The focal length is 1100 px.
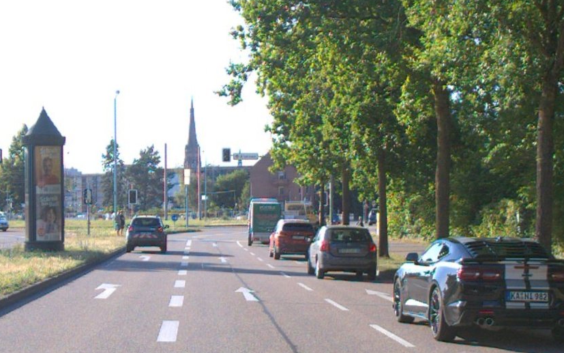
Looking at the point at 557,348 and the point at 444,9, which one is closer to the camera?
the point at 557,348

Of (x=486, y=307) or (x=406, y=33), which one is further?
(x=406, y=33)

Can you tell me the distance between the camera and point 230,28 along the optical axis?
31026 millimetres

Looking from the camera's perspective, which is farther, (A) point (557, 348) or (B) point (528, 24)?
(B) point (528, 24)

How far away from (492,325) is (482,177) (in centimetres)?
3705

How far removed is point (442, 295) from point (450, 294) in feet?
1.33

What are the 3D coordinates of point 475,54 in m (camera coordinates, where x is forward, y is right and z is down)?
(24.95, 4.23, -2.54)

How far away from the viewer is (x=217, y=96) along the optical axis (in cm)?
3533

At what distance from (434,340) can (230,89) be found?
2147cm

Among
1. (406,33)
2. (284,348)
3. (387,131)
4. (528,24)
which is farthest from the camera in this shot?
(387,131)

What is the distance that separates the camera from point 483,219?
47549mm

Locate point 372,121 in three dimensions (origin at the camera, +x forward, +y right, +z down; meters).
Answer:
(41.39, 3.33, -1.94)

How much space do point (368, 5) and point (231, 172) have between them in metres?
48.6

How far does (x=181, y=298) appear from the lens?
21.5m

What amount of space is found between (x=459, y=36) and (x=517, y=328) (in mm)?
13101

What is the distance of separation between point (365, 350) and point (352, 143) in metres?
28.0

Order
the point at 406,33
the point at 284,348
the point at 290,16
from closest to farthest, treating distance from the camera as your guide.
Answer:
1. the point at 284,348
2. the point at 406,33
3. the point at 290,16

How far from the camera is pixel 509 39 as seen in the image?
21738 millimetres

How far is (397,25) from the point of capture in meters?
29.1

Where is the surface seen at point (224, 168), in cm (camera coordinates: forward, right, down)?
(7733, -405, -52)

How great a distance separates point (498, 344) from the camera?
14.4m

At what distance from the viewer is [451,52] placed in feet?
83.0

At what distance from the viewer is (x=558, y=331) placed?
13.9 metres
